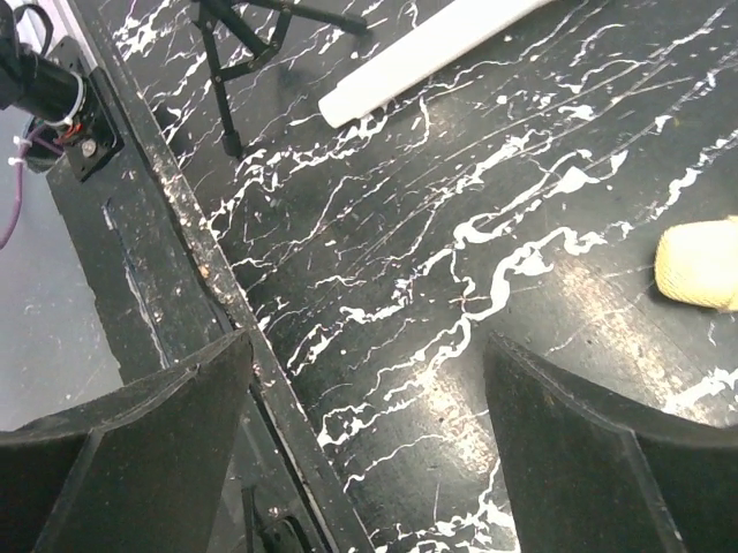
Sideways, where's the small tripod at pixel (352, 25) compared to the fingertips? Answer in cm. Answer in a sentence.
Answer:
The lateral shift required before the jaws line up with the small tripod at pixel (352, 25) is 1.4 cm to the left.
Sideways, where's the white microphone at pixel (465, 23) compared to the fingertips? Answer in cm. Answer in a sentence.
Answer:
The lateral shift required before the jaws line up with the white microphone at pixel (465, 23) is 6.8 cm to the right.
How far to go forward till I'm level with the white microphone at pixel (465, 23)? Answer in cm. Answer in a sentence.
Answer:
Looking down the gripper's axis, the fingertips are behind the white microphone at pixel (465, 23) by 25.9 cm.
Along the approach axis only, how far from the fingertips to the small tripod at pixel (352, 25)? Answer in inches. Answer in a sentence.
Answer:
Along where the gripper points, the separation between its tips and the small tripod at pixel (352, 25) is 12.7 in.
